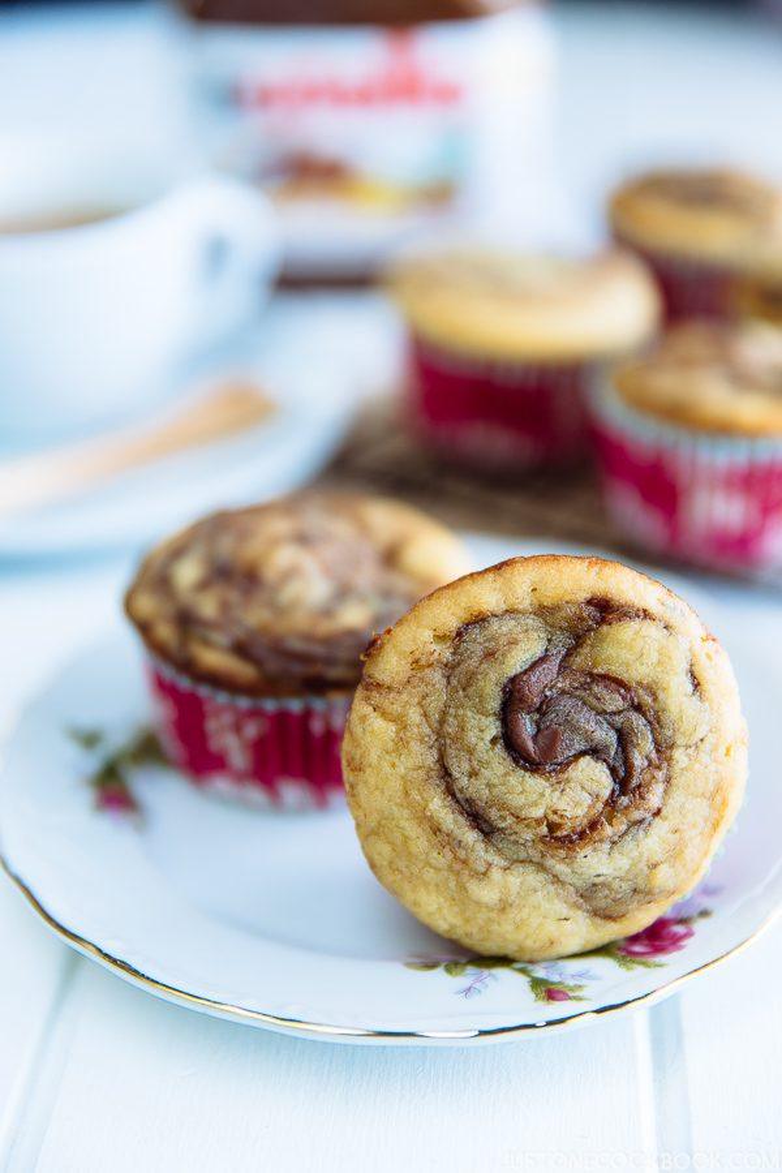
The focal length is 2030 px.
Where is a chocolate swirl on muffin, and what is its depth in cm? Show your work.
Pixel: (542, 753)
Edge pixels: (402, 898), (691, 613)
Apparent span = √((691 − 402)² + (898 − 613)²) = 406 px
Actual span ≈ 6.9 cm
Depth = focal length × actual span / apparent span = 2030 × 6.9 / 406 = 34.5 cm
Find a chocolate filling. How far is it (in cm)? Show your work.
Pixel: (581, 730)
Edge pixels: (514, 675), (660, 794)
Apparent span = √((660 − 514)² + (794 − 675)²) = 188 px
Actual span ≈ 3.2 cm
Depth = focal length × actual span / apparent span = 2030 × 3.2 / 188 = 34.6 cm
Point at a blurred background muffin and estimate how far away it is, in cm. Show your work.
Pixel: (276, 631)
Edge pixels: (177, 764), (381, 498)
Apparent span = √((381 − 177)² + (764 − 498)²) = 335 px
Actual span ≈ 6.7 cm
Depth = focal length × actual span / apparent span = 2030 × 6.7 / 335 = 40.6 cm
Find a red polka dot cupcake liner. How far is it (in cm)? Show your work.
Pixel: (250, 742)
Edge pixels: (157, 710), (339, 770)
Apparent span = √((339 − 157)² + (770 − 710)²) = 192 px
Actual span ≈ 3.9 cm
Depth = focal length × actual span / apparent span = 2030 × 3.9 / 192 = 41.2 cm
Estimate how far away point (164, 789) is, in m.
0.415
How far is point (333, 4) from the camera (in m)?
0.645
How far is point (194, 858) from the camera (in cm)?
39.3
